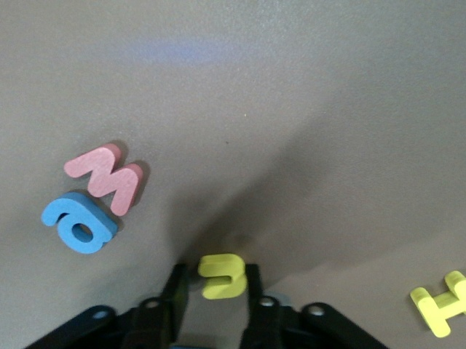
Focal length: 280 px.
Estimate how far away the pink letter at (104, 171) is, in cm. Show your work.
Actual size ≈ 3.0 cm
Endpoints: (84, 154), (134, 196)
Apparent size = √((134 - 84)² + (196 - 154)²) = 65 px
Depth = focal length × actual size / apparent size = 280 × 3.0 / 65 = 12.9 cm
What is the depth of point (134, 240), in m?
0.15
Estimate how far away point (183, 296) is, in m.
0.15
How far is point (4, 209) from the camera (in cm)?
14.7
